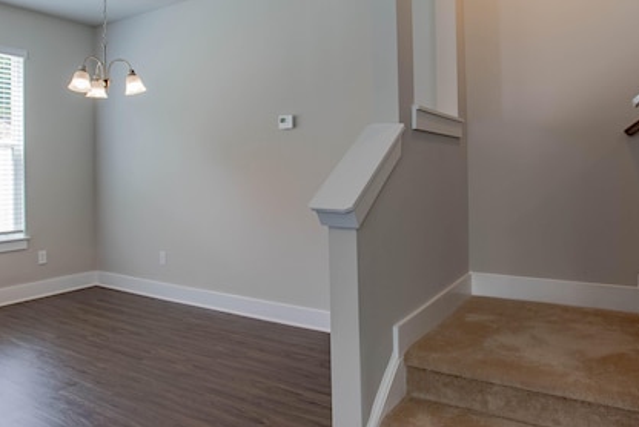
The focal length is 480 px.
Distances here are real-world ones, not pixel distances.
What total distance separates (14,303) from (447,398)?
13.5ft

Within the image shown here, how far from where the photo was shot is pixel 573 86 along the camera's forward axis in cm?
279

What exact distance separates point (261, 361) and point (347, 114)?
1.78 metres

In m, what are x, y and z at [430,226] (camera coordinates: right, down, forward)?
(0.58, 0.06, 2.56)

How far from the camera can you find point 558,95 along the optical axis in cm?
284

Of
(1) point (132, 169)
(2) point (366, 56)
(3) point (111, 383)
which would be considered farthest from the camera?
(1) point (132, 169)

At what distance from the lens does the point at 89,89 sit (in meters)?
2.97

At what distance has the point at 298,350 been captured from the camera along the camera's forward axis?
329 cm

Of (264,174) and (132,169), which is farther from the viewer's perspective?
(132,169)

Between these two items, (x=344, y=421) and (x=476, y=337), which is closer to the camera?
(x=344, y=421)

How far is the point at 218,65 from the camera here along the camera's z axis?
4072 millimetres

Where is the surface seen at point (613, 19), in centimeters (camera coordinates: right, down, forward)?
(164, -109, 264)

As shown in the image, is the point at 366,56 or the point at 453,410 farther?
the point at 366,56

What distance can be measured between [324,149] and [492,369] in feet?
6.66

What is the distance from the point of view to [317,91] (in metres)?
3.59

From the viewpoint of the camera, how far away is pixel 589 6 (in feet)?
8.84

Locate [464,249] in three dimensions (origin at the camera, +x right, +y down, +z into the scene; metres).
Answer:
(0.92, 0.22, 3.11)

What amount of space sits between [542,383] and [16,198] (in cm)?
465

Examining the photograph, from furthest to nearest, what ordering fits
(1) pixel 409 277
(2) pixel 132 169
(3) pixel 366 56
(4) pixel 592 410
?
(2) pixel 132 169, (3) pixel 366 56, (1) pixel 409 277, (4) pixel 592 410

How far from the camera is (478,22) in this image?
2999 millimetres

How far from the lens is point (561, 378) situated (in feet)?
6.40

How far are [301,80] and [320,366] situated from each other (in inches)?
80.8

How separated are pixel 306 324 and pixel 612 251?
6.87ft
